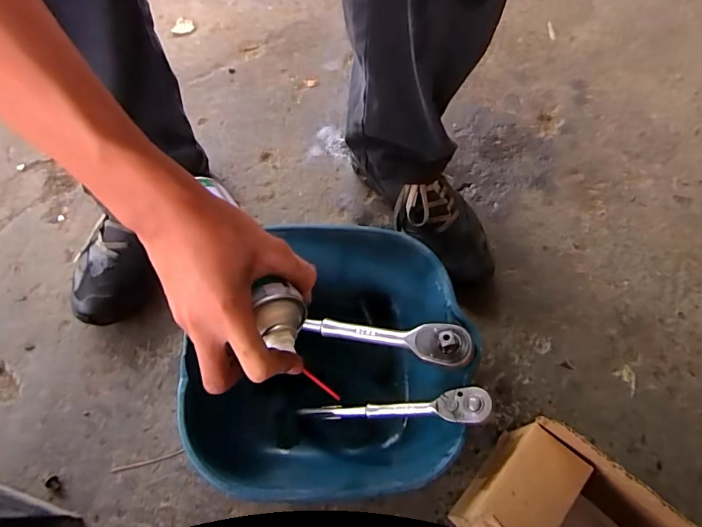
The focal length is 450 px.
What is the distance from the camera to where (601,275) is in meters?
0.555

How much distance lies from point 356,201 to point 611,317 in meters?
0.339

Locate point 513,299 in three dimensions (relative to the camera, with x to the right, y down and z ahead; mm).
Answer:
(193, 43, 539)

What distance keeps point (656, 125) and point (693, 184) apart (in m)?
0.109

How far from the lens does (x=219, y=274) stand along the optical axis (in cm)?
27.8

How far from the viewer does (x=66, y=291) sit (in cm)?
55.4

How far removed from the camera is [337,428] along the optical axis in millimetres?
474

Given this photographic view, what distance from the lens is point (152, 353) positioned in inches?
20.46

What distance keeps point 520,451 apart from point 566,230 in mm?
315

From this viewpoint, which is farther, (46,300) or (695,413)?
(46,300)

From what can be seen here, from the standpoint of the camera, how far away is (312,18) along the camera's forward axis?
2.627 ft

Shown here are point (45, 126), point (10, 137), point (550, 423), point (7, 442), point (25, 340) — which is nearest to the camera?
point (45, 126)

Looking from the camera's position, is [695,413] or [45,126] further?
[695,413]

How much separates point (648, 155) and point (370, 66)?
457 millimetres

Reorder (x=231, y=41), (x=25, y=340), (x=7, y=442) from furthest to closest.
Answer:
(x=231, y=41) → (x=25, y=340) → (x=7, y=442)

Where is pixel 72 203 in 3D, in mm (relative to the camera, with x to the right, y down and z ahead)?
(-382, -83, 621)

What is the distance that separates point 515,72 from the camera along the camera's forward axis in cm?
71.7

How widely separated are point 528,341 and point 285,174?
1.256ft

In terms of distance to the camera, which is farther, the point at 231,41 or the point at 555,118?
the point at 231,41

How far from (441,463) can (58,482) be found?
37.8 cm

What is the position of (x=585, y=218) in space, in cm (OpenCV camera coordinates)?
(30.6, -5.8, 59.1)

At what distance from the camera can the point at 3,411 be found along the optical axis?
491mm

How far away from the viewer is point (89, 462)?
46.6 centimetres
